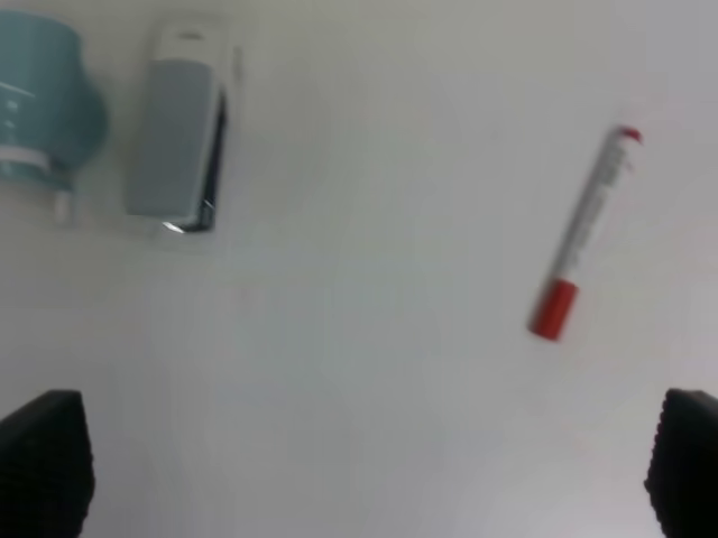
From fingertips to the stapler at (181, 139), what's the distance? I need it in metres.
0.282

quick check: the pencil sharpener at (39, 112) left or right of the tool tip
left

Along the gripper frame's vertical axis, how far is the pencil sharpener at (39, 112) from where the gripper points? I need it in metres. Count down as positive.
-0.010

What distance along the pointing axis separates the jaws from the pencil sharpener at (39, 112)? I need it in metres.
0.272

